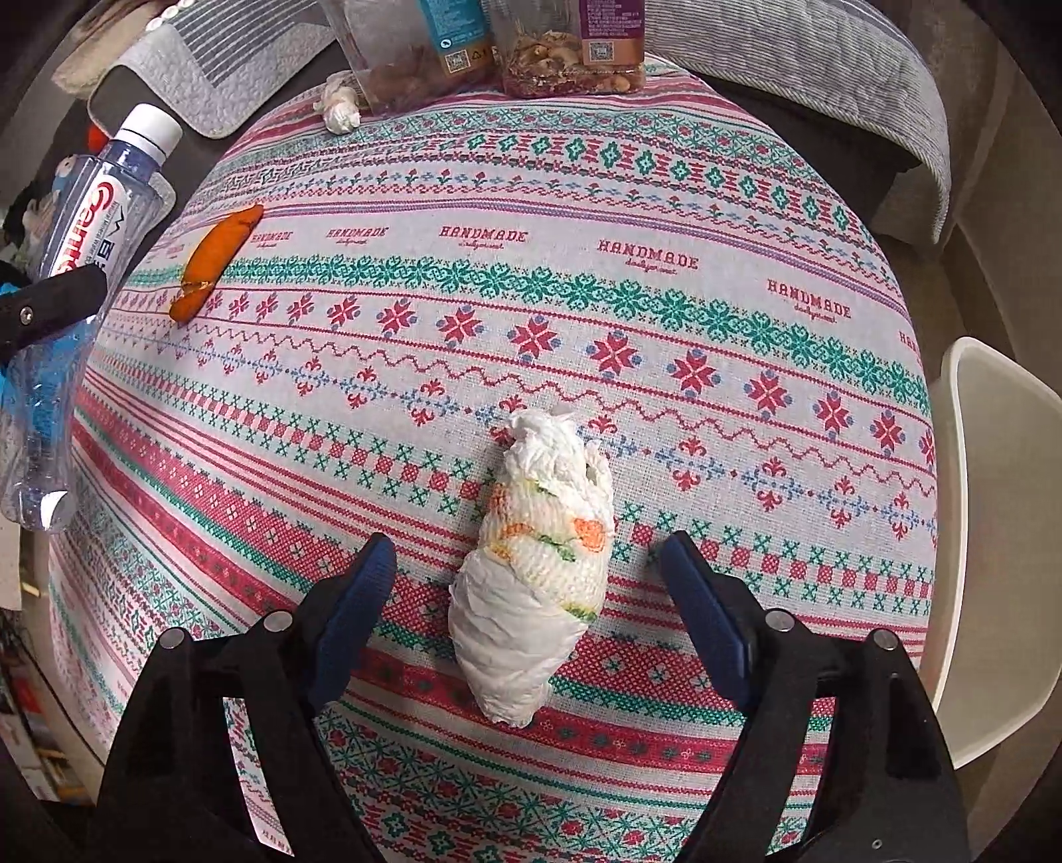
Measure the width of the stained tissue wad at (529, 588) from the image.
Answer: 3.5 centimeters
